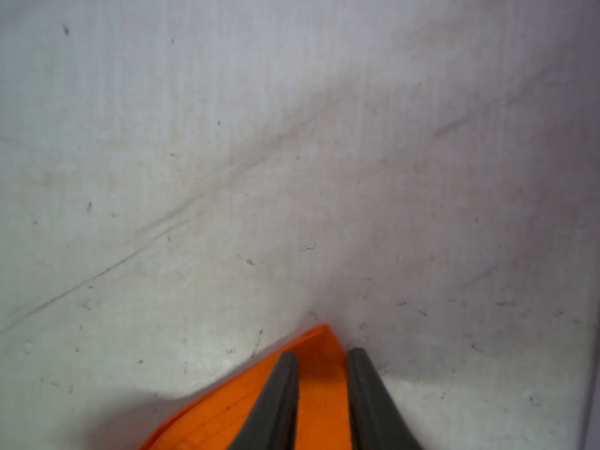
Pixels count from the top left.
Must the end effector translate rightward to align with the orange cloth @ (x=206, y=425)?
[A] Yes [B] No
[B] No

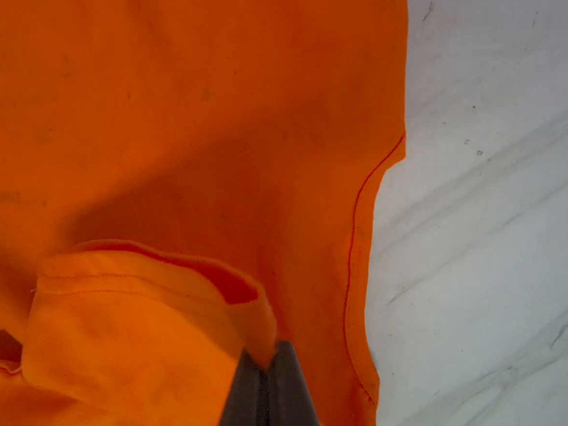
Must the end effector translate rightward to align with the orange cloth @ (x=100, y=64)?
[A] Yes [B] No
[B] No

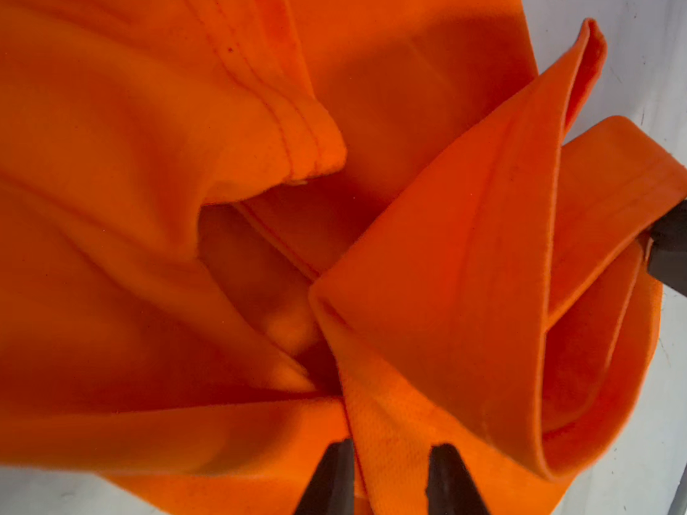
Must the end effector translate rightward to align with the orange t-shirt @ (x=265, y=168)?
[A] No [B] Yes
[A] No

